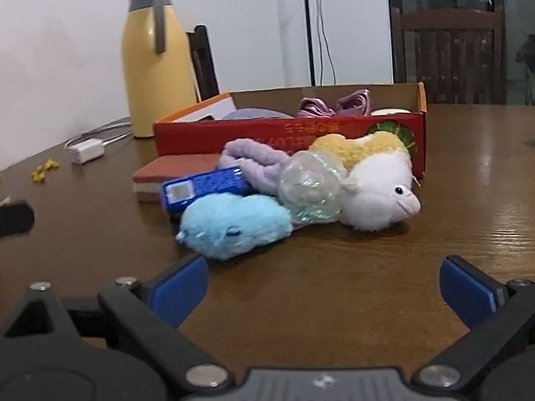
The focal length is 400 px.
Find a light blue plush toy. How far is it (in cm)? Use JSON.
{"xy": [221, 225], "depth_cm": 28.1}
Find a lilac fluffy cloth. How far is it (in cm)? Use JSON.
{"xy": [260, 162], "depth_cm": 37.7}
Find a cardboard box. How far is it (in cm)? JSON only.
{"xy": [177, 136], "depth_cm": 46.0}
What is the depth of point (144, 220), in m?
0.370
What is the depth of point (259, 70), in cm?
191.0
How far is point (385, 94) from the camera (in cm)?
62.1
